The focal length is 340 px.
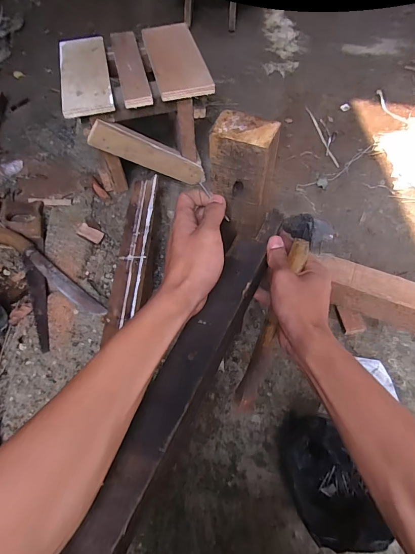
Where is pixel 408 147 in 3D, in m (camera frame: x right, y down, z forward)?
(0.560, -0.362, 0.945)

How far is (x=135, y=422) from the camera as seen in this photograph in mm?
309

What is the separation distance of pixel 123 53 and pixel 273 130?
65.0cm

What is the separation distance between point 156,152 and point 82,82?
8.04 inches

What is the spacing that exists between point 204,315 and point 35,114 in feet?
3.50

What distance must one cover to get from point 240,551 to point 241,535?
0.065 ft

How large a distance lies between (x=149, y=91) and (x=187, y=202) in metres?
0.45

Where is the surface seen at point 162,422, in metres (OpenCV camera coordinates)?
(-0.040, 0.131, 0.306)

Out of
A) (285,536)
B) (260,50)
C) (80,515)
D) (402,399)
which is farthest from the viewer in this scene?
(260,50)

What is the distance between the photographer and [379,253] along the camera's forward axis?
0.77 meters

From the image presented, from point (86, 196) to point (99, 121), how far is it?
0.743 feet

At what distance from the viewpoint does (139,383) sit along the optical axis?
0.28 metres

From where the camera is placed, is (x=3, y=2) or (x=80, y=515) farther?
(x=3, y=2)

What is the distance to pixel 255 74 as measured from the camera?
1.17 meters

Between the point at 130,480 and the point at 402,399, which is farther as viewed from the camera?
the point at 402,399

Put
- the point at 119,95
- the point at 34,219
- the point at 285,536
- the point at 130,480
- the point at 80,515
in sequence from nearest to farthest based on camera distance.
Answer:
the point at 80,515 < the point at 130,480 < the point at 285,536 < the point at 119,95 < the point at 34,219

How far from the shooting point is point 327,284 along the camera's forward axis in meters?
0.36

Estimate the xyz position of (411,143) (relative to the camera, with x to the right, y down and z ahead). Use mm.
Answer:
(574, -377, 956)

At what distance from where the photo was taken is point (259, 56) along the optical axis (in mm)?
1220

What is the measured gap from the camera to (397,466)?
0.828 ft

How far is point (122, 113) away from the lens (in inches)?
28.23

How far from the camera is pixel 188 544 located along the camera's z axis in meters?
0.51

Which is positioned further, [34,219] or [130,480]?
[34,219]
